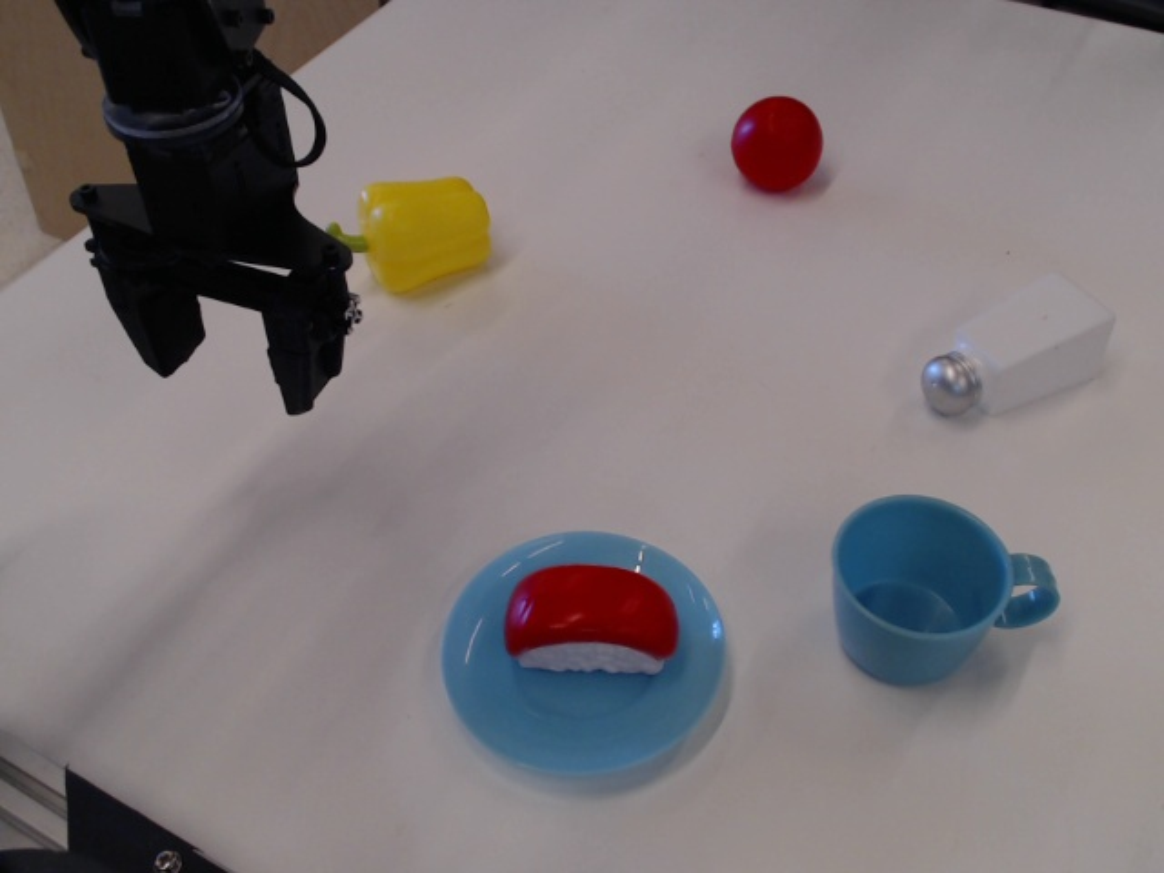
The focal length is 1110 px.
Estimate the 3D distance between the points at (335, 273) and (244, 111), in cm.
5.5
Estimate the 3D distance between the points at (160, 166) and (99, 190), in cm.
5.3
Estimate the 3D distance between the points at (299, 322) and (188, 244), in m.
0.042
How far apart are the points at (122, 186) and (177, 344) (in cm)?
6.0
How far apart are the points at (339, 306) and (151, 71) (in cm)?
8.8
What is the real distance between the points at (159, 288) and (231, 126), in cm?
7.9
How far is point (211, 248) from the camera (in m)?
0.346
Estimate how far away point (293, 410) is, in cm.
38.8
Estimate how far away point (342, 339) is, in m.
0.387
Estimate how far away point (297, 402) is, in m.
0.383
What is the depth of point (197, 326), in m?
0.411
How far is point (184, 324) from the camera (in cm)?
40.3
